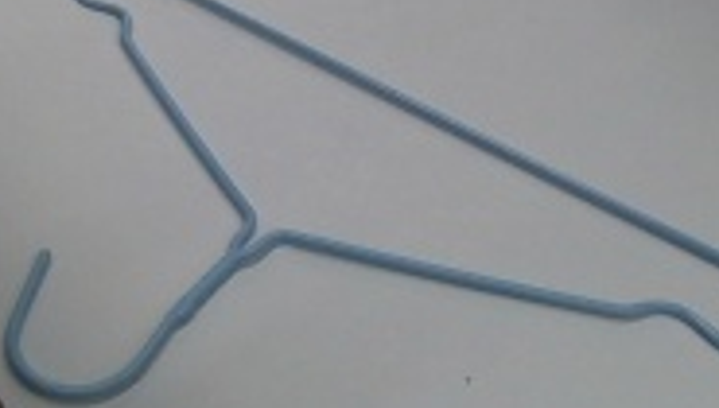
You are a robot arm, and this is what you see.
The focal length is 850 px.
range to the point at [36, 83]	35.2 centimeters
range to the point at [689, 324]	31.8 centimeters
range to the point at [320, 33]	40.8 centimeters
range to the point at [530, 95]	39.8 centimeters
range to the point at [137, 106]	35.2 centimeters
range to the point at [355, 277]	30.8 centimeters
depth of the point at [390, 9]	43.1 centimeters
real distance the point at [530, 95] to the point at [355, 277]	14.3 centimeters
